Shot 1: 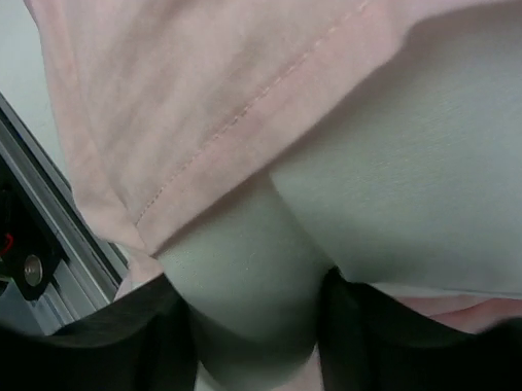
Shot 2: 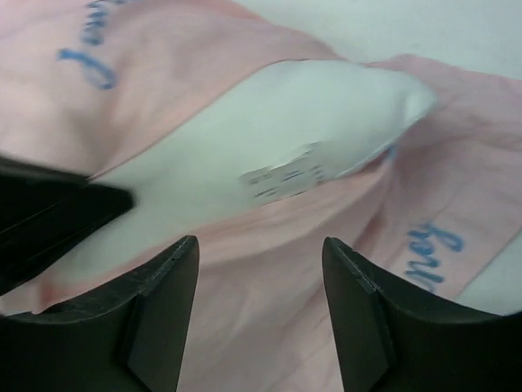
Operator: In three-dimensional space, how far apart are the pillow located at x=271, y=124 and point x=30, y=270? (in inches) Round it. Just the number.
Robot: 6
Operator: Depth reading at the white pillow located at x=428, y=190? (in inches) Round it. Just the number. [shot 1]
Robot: 3
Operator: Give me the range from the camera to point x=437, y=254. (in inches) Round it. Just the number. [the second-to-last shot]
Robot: 4
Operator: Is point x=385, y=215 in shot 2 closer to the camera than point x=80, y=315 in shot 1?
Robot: yes
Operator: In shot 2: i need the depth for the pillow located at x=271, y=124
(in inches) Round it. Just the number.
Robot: 8
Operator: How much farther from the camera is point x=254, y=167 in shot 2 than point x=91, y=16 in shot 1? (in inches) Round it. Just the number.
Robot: 4
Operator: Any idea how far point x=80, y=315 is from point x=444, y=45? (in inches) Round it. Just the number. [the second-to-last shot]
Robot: 15
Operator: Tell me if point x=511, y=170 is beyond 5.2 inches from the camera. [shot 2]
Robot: yes
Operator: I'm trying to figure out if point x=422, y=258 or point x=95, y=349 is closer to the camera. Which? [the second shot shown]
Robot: point x=95, y=349
